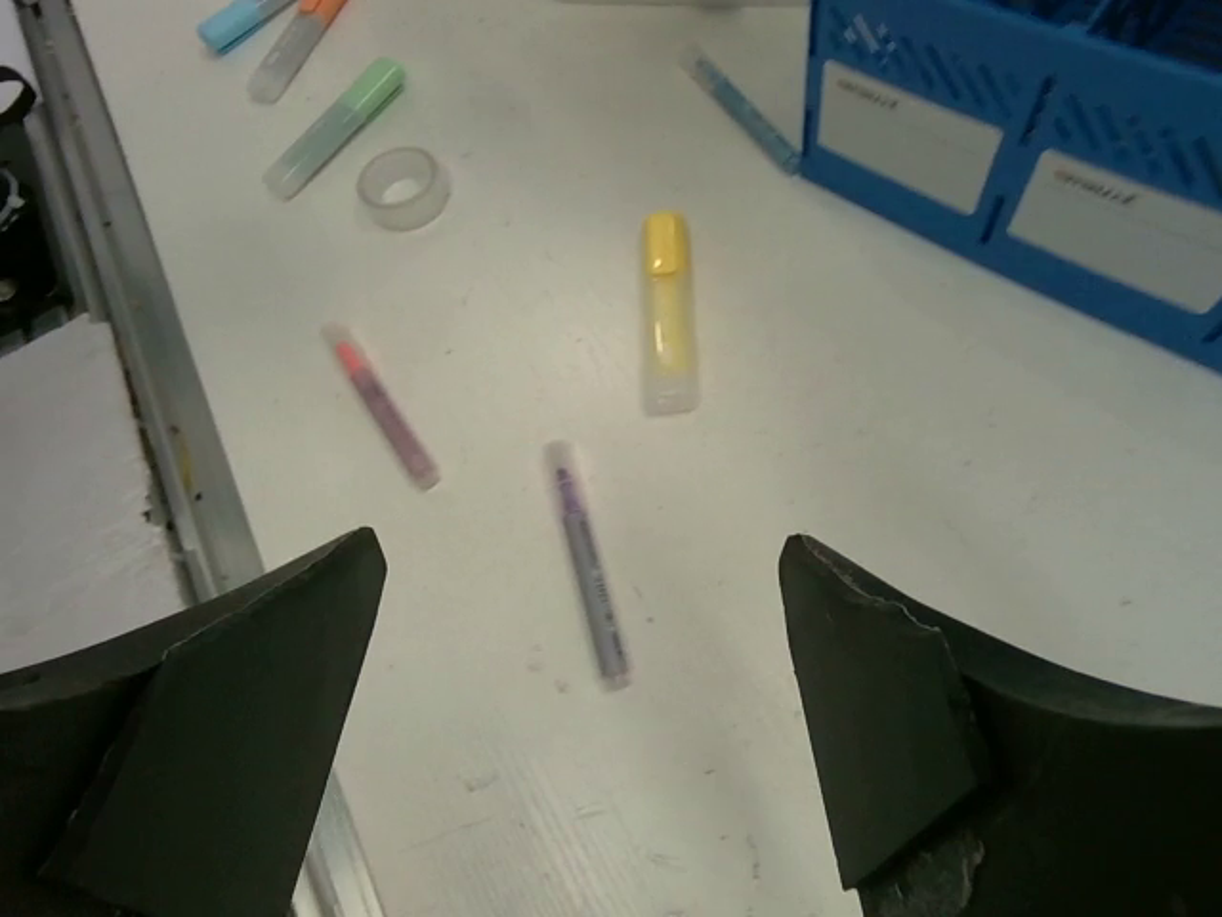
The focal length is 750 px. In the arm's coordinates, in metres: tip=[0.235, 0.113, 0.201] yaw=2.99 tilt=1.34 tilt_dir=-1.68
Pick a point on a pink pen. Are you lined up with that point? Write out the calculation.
Pink pen: at (396, 430)
Where the gripper would land, going straight down: (666, 699)
Error right in the picture ≈ -0.136 m
Error up in the picture ≈ 0.137 m
Picture right, in the arm's axes = (cos(yaw), sin(yaw)) = (cos(2.99), sin(2.99)) = (-0.989, 0.151)
Picture up, in the arm's axes = (-sin(yaw), cos(yaw)) = (-0.151, -0.989)
Move = error right × picture right + error up × picture up = -0.136 × (-0.989, 0.151) + 0.137 × (-0.151, -0.989) = (0.114, -0.156) m
Goal = tip + move = (0.235, 0.113) + (0.114, -0.156) = (0.349, -0.043) m
Length of the move = √(0.114² + (-0.156)²) = 0.193 m
Lined up (within 0.02 m)? 0.193 ≥ 0.02, so no
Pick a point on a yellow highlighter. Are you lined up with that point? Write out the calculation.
Yellow highlighter: at (673, 383)
Where the gripper would land, going straight down: (666, 699)
Error right in the picture ≈ 0.008 m
Error up in the picture ≈ 0.146 m
Picture right, in the arm's axes = (cos(yaw), sin(yaw)) = (cos(2.99), sin(2.99)) = (-0.989, 0.151)
Picture up, in the arm's axes = (-sin(yaw), cos(yaw)) = (-0.151, -0.989)
Move = error right × picture right + error up × picture up = 0.008 × (-0.989, 0.151) + 0.146 × (-0.151, -0.989) = (-0.030, -0.143) m
Goal = tip + move = (0.235, 0.113) + (-0.030, -0.143) = (0.205, -0.030) m
Length of the move = √((-0.030)² + (-0.143)²) = 0.146 m
Lined up (within 0.02 m)? 0.146 ≥ 0.02, so no
